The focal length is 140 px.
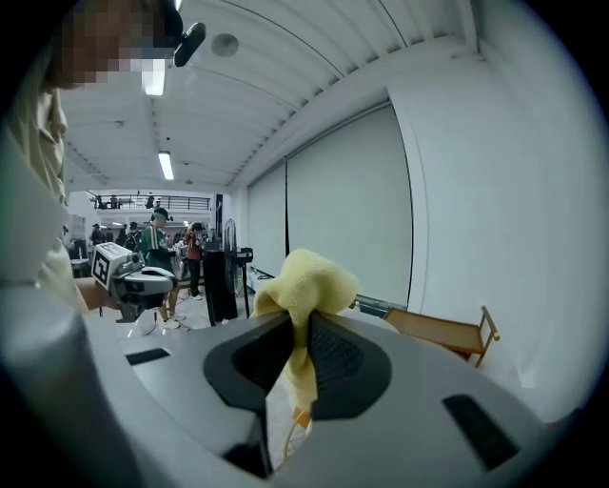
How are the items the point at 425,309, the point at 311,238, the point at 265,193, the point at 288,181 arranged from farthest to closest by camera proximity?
1. the point at 265,193
2. the point at 288,181
3. the point at 311,238
4. the point at 425,309

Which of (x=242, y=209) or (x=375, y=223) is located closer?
(x=375, y=223)

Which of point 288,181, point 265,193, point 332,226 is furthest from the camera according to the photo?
point 265,193

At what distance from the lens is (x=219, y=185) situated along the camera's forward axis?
12.053ft

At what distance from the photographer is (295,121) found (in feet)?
5.596

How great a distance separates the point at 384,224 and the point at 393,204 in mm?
194

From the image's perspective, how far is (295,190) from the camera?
2.116m

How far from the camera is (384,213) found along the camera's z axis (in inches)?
46.97

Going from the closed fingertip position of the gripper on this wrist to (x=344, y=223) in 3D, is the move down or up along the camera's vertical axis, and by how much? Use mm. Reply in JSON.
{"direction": "up", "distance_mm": 228}

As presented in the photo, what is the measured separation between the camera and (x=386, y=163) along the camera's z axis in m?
1.143

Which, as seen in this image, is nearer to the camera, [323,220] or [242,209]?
[323,220]

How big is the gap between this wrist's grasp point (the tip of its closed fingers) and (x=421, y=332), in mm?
1004

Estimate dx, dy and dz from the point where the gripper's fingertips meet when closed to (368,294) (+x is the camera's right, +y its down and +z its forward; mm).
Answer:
(634, 500, 1206)

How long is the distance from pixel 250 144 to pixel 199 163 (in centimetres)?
129.5

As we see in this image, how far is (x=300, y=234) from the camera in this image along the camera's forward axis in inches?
81.21

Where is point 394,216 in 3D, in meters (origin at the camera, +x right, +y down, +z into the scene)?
(0.776, -0.199, 1.132)

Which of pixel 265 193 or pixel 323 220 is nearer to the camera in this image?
pixel 323 220

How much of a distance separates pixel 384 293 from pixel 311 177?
1.642 meters

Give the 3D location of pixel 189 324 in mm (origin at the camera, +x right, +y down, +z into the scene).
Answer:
(-1621, 1187, 1500)

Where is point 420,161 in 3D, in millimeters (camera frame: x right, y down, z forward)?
(829, -567, 801)

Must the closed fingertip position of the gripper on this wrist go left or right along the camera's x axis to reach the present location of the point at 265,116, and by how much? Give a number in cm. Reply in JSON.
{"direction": "left", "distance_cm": 57.6}

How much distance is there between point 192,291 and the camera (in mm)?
2375

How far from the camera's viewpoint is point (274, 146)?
2128 millimetres

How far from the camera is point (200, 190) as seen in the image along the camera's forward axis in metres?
3.291

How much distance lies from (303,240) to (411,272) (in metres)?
1.381

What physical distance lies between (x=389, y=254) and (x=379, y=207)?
1.468 ft

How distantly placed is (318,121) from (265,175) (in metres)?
1.690
